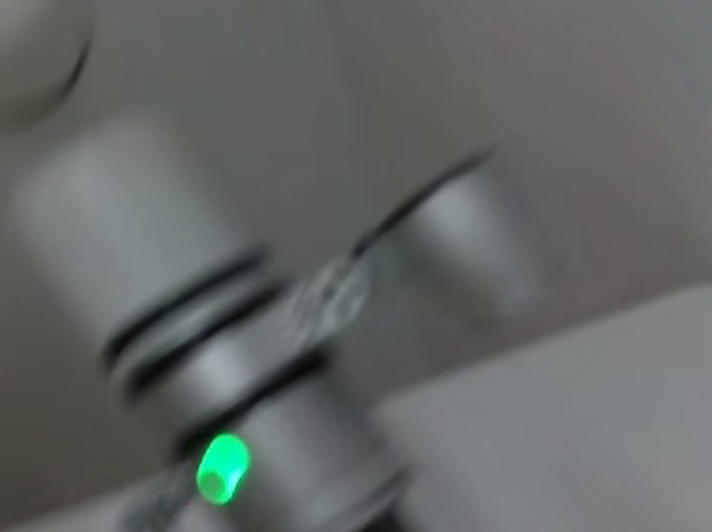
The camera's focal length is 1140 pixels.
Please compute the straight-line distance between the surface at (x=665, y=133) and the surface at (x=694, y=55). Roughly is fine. 3 in
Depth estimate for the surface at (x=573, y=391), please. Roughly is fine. 29 in
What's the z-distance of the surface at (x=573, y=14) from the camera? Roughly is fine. 32 in
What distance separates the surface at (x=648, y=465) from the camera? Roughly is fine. 26 in
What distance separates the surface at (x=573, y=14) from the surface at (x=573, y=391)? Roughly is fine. 11 in
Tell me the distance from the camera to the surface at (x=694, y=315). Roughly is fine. 31 in
